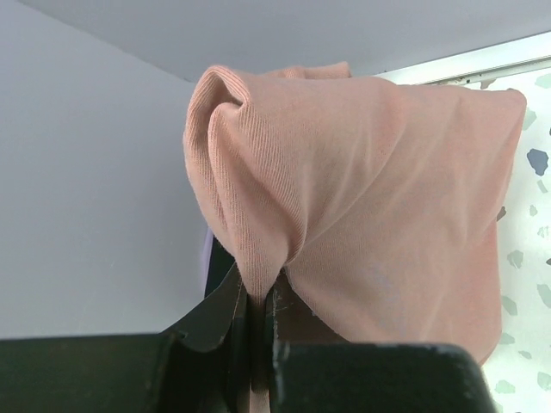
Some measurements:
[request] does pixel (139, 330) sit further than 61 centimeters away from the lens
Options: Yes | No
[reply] No
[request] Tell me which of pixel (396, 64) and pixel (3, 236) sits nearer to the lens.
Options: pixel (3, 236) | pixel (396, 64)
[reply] pixel (3, 236)
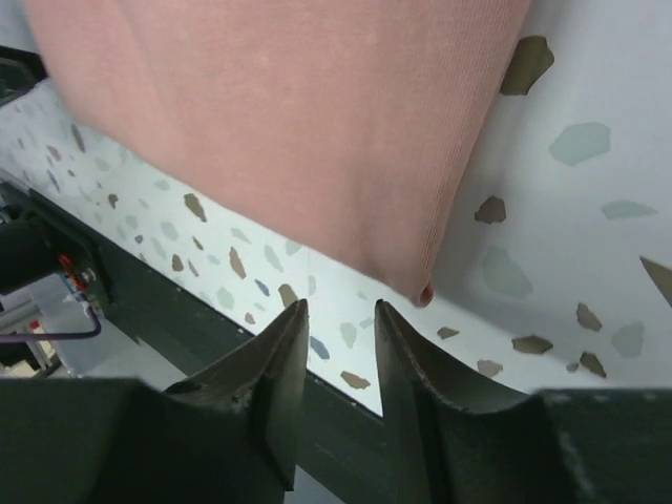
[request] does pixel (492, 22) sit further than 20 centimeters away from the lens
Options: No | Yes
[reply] No
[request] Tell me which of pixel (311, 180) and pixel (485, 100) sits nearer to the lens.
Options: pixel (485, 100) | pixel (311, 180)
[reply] pixel (485, 100)
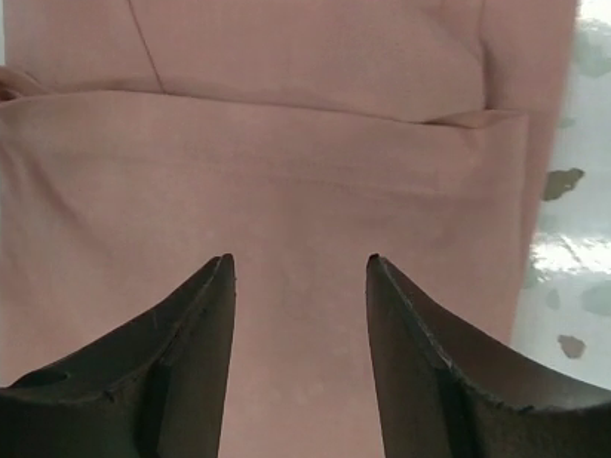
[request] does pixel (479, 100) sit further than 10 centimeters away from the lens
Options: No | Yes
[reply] Yes
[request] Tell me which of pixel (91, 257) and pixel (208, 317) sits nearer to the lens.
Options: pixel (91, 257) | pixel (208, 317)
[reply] pixel (208, 317)
